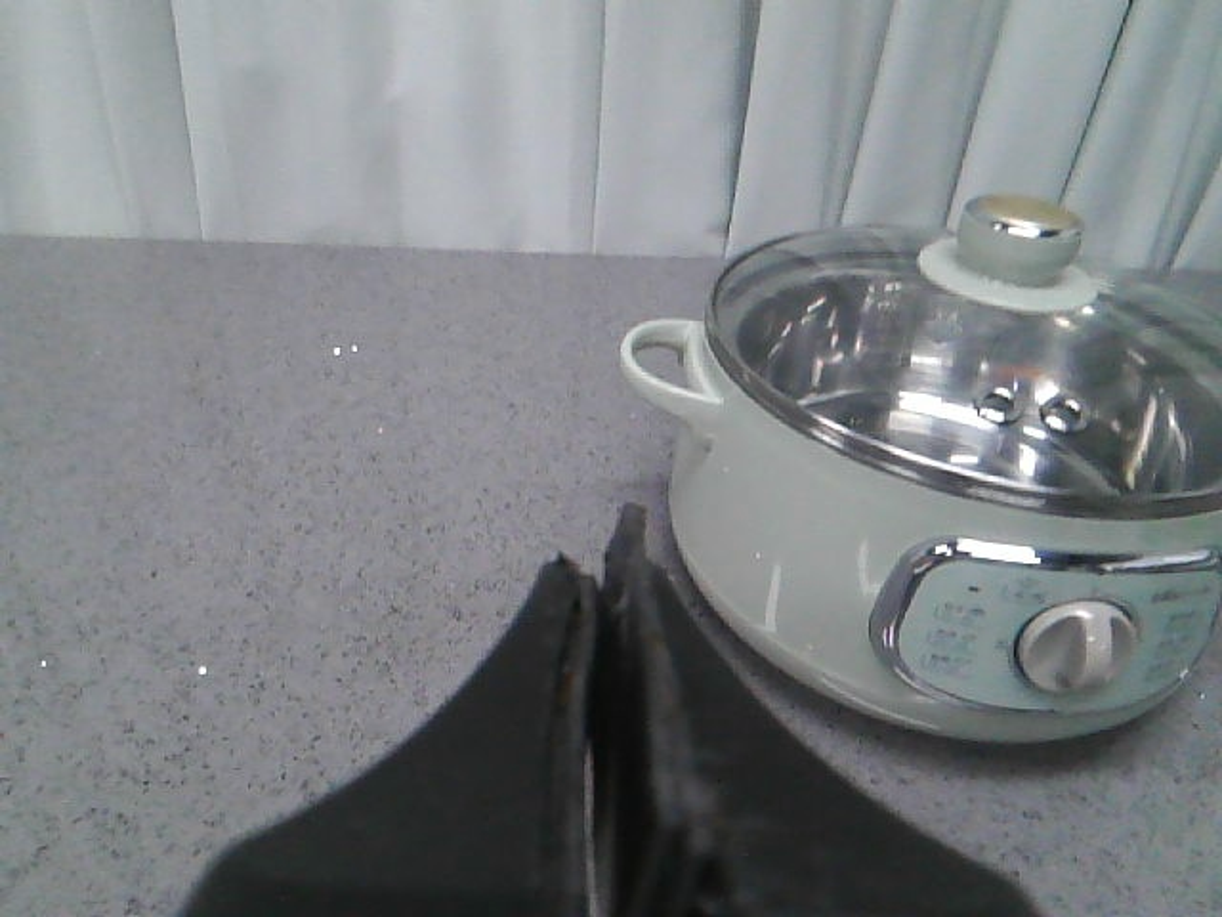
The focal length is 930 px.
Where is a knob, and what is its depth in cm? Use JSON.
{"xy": [1075, 644], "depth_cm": 31.2}
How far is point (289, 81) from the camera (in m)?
0.693
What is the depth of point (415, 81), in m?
0.709
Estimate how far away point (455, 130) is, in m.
0.733
